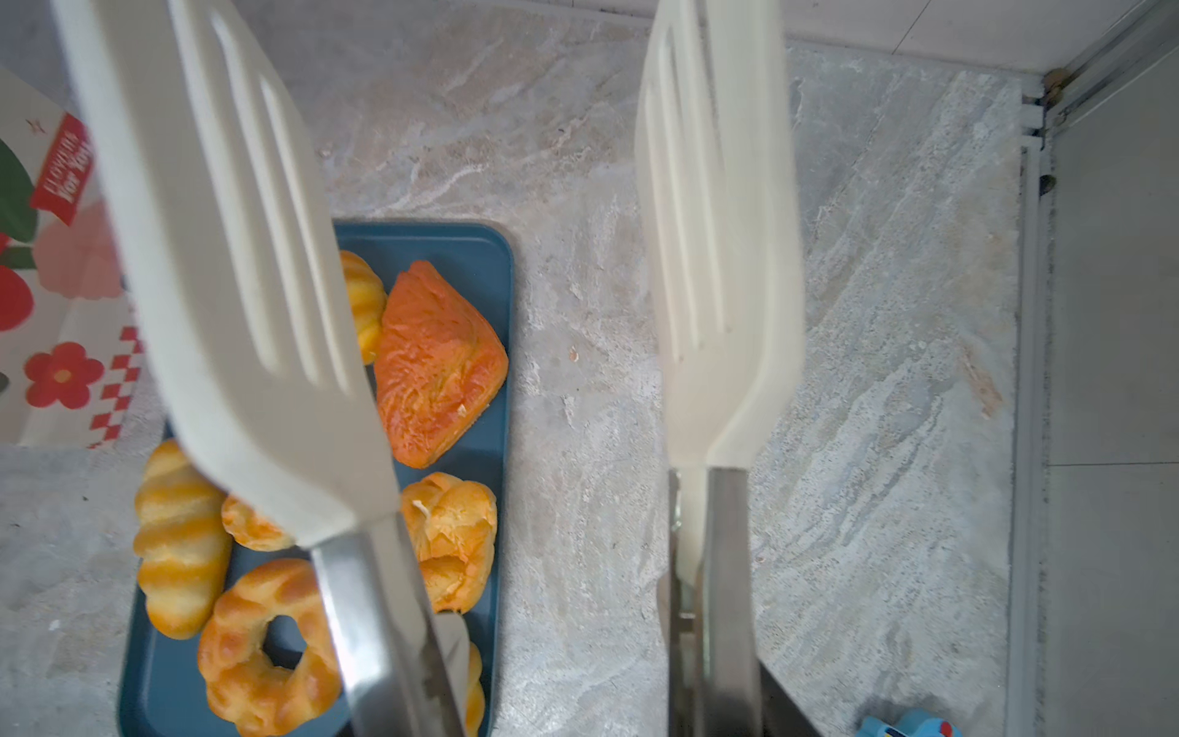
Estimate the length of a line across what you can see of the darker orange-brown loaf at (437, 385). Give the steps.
True size ≈ 8.8 cm
Edges: (382, 330), (473, 421)
Apparent size = sqrt((473 - 382)^2 + (421 - 330)^2) = 129 px
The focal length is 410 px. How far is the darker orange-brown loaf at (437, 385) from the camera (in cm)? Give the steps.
Distance from the camera = focal length * true size / apparent size = 410 * 8.8 / 129 = 28.0 cm
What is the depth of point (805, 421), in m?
0.320
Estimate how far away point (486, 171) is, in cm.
36.6
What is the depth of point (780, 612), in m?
0.299
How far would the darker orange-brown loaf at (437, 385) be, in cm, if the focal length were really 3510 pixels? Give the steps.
Distance from the camera = focal length * true size / apparent size = 3510 * 8.8 / 129 = 239.4 cm
